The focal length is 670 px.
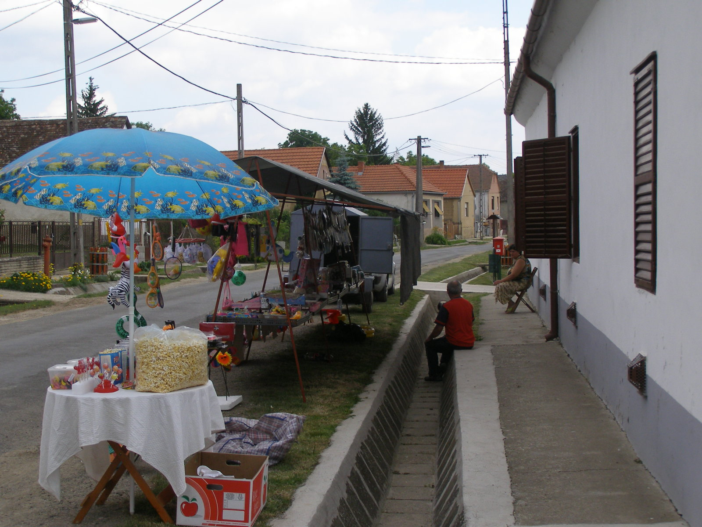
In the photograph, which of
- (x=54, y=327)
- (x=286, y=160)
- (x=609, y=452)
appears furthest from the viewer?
(x=286, y=160)

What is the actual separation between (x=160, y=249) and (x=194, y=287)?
13.7 metres

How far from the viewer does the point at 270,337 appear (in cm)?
1152

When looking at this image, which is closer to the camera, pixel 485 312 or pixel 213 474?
pixel 213 474

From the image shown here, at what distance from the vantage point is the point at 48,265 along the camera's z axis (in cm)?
2011

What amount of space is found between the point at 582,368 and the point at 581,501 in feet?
11.6

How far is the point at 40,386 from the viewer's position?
7.83m

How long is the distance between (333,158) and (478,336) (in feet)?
203

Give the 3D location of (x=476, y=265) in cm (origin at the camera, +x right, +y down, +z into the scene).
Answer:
(541, 9, 2881)

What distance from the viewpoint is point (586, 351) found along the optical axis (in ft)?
23.9

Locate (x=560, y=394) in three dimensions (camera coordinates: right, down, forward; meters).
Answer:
(2.19, 1.36, 6.95)

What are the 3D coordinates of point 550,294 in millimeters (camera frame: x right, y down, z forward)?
(2948, 451, 9859)

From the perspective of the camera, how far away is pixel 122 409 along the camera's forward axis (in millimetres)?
4098

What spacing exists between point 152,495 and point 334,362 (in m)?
5.32

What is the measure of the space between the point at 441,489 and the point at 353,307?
965cm

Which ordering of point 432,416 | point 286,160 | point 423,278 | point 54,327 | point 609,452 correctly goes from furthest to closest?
point 286,160 > point 423,278 > point 54,327 > point 432,416 > point 609,452

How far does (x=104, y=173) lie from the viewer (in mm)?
4211

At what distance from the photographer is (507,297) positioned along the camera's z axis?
516 inches

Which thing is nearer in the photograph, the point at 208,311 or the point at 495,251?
the point at 208,311

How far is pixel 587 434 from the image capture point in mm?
5625

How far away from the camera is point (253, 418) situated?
6.48m

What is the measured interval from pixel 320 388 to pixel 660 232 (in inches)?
179

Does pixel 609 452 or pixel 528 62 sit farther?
pixel 528 62
